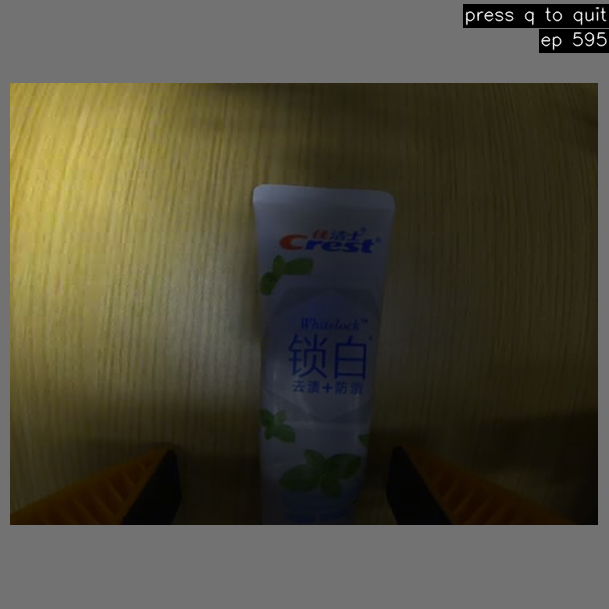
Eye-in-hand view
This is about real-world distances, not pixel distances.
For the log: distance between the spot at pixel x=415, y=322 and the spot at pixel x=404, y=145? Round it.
approx. 0.08 m
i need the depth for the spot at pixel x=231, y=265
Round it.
approx. 0.15 m
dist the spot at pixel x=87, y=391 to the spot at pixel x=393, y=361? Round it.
approx. 0.12 m
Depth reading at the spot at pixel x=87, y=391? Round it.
approx. 0.15 m
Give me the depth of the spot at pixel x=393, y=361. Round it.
approx. 0.16 m
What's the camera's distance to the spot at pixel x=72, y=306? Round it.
approx. 0.14 m
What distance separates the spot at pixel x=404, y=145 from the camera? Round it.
approx. 0.16 m
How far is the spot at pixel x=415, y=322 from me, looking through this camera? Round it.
approx. 0.16 m
